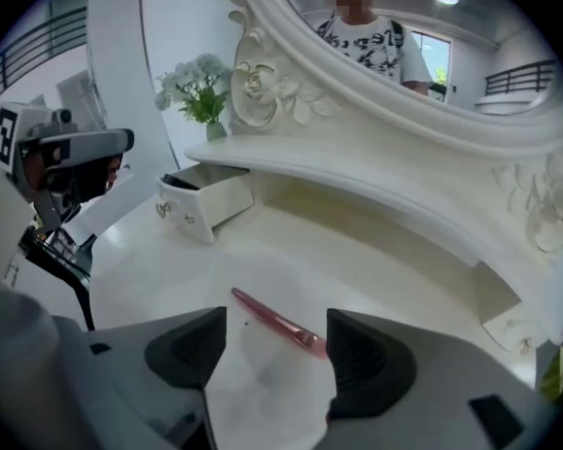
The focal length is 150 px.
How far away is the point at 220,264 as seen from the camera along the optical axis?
0.16 metres

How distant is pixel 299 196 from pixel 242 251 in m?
0.14

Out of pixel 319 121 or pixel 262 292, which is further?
pixel 319 121

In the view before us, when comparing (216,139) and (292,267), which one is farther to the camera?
(216,139)

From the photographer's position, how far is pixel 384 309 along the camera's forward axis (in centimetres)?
11.9

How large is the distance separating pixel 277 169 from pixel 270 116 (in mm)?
160

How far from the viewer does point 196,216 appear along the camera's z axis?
0.16m

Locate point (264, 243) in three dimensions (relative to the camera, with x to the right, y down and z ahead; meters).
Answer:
(-0.021, 0.024, 0.186)

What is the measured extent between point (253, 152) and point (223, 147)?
84 mm

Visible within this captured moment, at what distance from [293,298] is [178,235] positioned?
197mm

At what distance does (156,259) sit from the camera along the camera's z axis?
0.552 feet

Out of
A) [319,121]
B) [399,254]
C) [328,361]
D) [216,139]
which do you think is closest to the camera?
[328,361]

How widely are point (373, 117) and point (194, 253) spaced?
0.30m

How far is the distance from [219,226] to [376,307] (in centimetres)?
22.8

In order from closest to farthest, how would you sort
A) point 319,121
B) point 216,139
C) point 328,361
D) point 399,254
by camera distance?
point 328,361 < point 399,254 < point 319,121 < point 216,139

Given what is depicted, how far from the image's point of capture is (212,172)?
0.27m

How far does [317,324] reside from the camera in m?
0.12

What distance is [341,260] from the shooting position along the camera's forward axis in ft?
0.54

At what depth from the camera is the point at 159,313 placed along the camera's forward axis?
115mm

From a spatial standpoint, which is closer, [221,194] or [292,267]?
[292,267]

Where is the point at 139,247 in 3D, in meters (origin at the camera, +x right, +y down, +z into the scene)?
(-0.242, 0.034, 0.186)

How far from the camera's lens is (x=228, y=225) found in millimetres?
213

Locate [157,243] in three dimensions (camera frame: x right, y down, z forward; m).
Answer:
(-0.202, 0.027, 0.192)
